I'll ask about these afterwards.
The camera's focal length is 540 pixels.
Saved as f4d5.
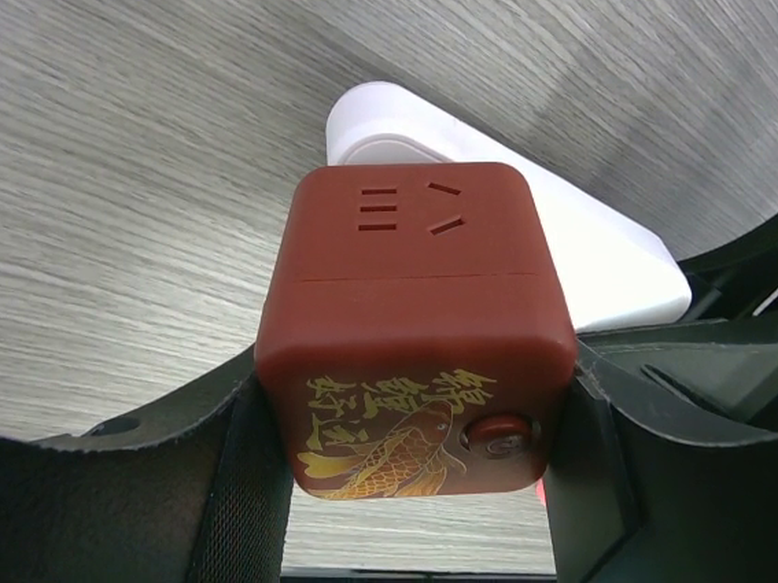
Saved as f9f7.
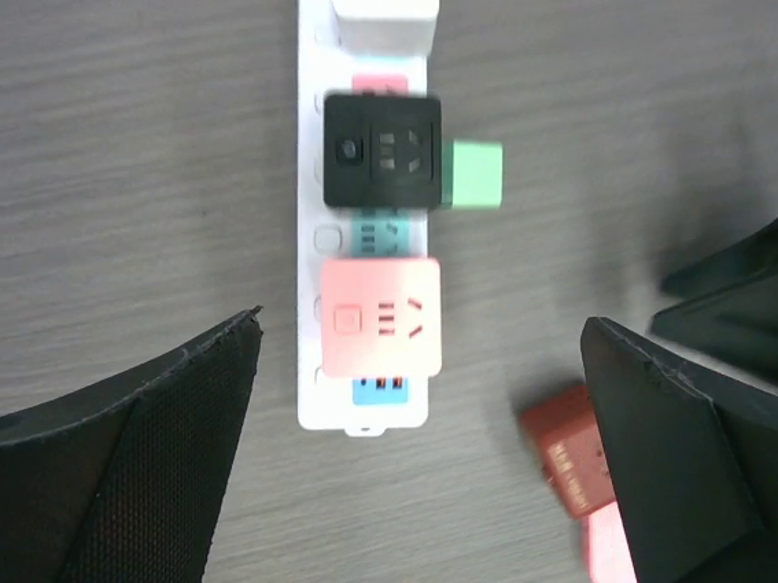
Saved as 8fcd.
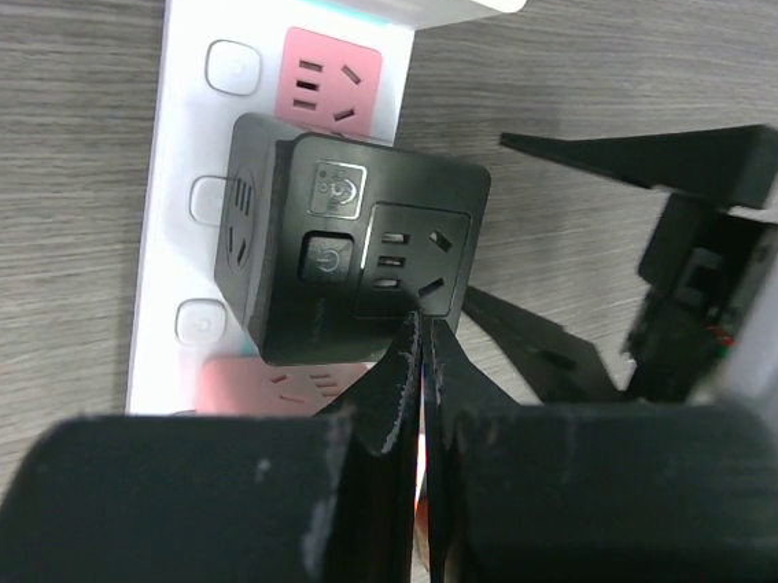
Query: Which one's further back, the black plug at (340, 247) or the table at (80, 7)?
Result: The table.
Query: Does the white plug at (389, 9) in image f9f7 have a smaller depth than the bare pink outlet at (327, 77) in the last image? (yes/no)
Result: No.
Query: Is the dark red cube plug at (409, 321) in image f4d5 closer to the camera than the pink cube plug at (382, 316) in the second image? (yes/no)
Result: Yes.
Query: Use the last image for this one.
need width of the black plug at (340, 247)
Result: 7.6 cm.
